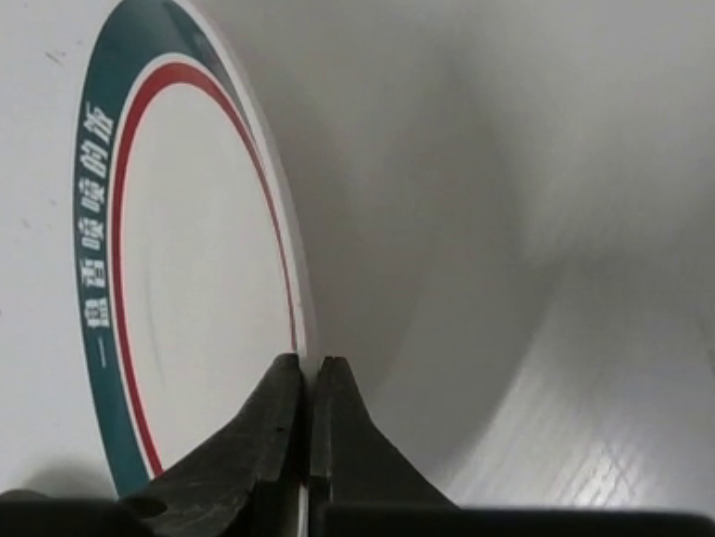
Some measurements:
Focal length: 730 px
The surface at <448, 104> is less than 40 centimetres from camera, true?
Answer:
yes
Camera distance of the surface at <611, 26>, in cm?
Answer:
16.3
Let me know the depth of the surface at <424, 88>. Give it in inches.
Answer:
7.5
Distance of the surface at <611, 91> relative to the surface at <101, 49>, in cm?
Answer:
15.2
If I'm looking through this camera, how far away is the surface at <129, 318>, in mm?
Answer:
257
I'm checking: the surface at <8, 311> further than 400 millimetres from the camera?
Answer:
no
